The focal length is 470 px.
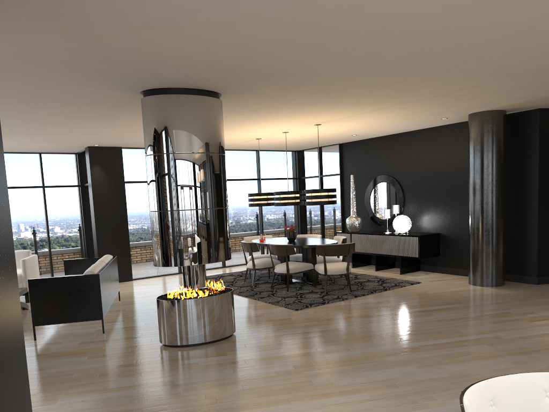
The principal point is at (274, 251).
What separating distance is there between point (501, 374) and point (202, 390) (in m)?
2.52

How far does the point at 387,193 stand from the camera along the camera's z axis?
9.83m

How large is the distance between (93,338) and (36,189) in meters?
5.55

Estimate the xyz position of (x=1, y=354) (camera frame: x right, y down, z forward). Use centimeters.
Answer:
(-130, 49, 226)

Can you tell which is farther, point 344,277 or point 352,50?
point 344,277

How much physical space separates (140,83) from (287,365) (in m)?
3.06

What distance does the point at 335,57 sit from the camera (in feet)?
13.3

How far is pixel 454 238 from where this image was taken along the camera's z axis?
8665 mm

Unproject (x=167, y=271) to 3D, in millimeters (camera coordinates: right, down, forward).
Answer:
(-2344, 434, 10371)

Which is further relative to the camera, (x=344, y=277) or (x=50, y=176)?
(x=50, y=176)

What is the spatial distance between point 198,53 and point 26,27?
1.23 metres

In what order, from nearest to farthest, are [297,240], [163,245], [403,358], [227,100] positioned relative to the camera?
[403,358] < [163,245] < [227,100] < [297,240]

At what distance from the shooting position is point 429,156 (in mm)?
8930

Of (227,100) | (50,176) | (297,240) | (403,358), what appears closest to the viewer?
(403,358)

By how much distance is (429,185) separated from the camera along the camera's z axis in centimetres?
900

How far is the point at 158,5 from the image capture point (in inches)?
111

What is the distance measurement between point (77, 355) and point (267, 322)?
2.26m

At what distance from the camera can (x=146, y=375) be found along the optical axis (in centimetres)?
436

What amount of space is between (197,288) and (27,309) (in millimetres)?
3776

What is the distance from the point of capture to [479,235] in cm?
750

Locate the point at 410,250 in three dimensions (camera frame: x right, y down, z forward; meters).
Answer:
(2.53, -0.02, 8.76)

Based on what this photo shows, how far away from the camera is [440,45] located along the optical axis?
3867mm
